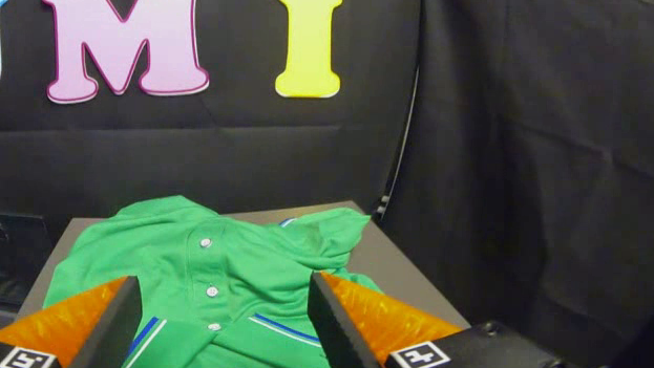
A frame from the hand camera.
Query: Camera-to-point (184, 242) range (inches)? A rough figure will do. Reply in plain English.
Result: From the viewpoint of this photo, point (184, 242) is 11 inches away.
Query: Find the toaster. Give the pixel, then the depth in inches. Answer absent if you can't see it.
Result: absent
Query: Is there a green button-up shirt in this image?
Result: yes
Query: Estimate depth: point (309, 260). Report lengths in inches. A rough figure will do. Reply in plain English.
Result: Judging by eye, point (309, 260) is 12 inches from the camera.
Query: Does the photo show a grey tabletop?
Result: yes
